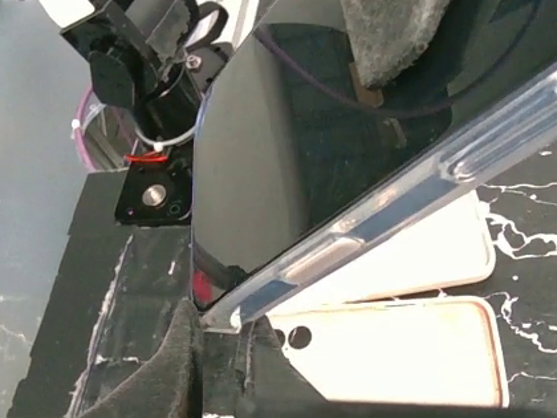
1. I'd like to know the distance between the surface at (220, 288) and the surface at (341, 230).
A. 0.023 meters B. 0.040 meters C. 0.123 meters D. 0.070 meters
B
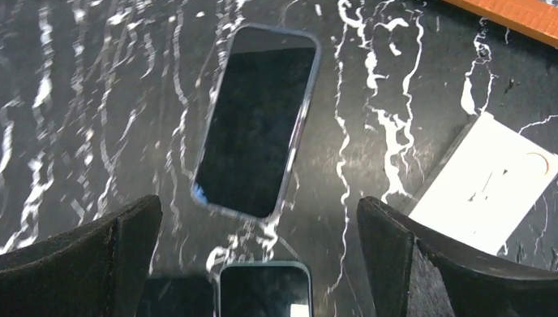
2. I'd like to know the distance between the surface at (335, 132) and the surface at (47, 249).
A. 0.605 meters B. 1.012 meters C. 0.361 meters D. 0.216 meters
D
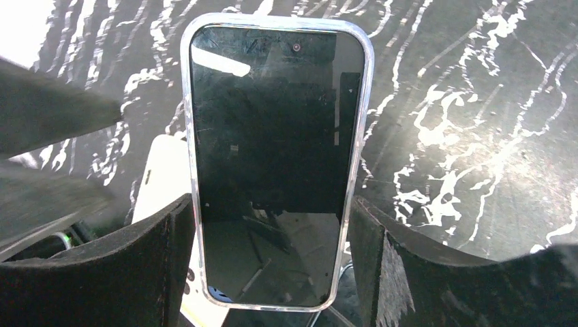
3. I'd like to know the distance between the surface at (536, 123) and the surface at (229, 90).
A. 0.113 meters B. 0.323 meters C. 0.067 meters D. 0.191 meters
D
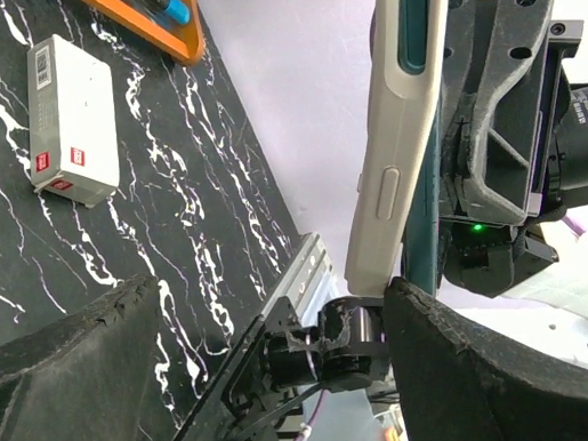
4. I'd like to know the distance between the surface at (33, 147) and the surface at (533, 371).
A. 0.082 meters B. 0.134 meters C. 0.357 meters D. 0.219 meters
C
